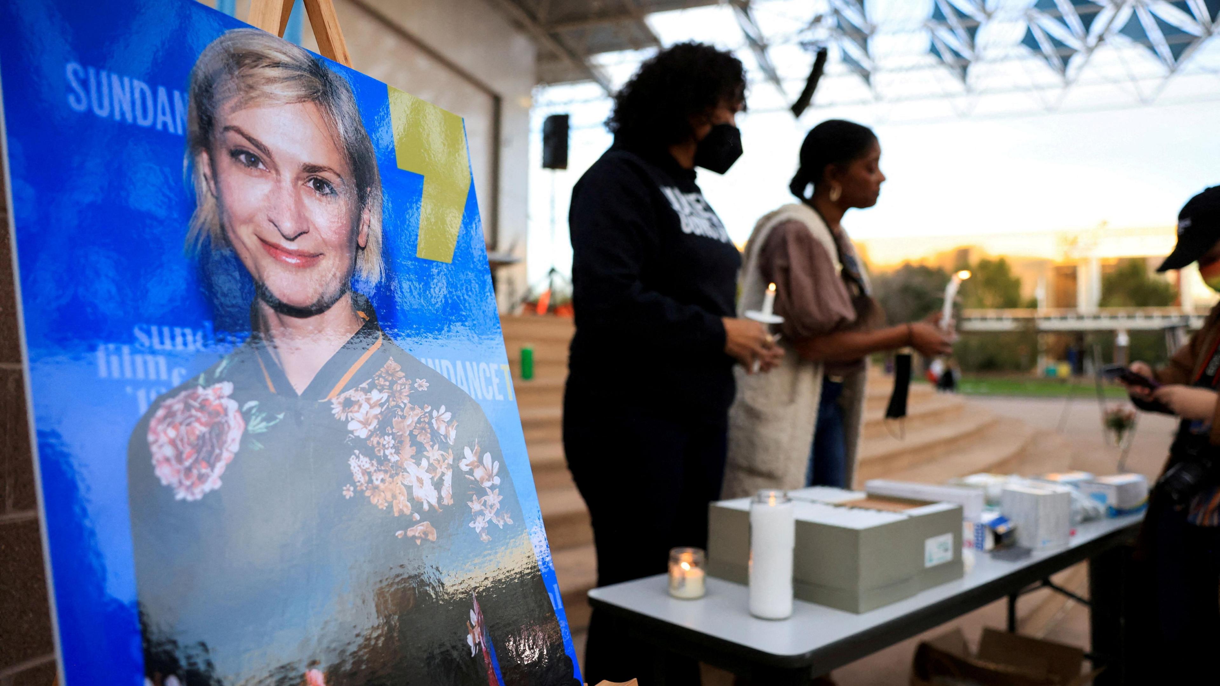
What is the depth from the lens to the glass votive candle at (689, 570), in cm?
102.6
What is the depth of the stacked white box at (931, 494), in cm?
131.5
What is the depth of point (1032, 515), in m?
1.355
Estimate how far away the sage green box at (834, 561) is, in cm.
102.5
